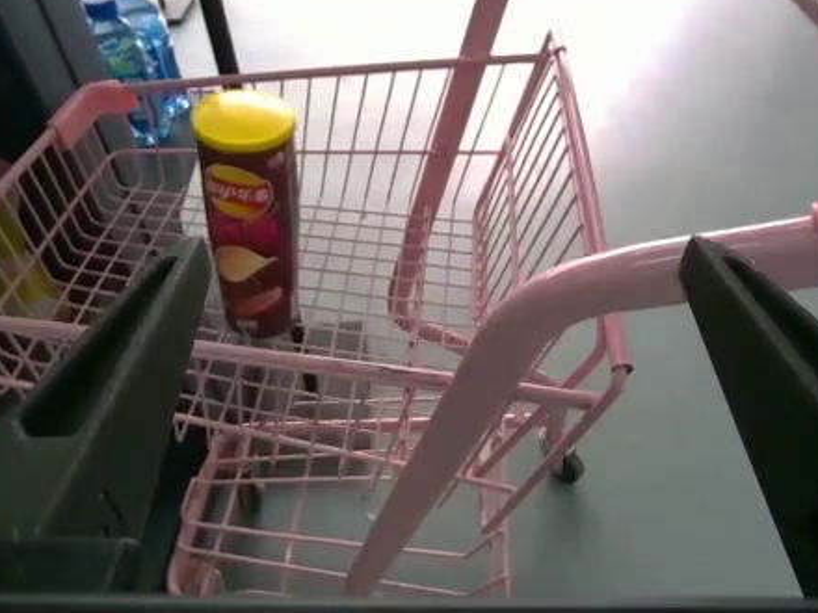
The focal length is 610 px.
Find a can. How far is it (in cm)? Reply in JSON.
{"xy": [242, 119], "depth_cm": 39.0}
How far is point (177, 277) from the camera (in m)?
0.111
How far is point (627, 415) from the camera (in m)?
1.086
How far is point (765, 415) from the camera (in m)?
0.096
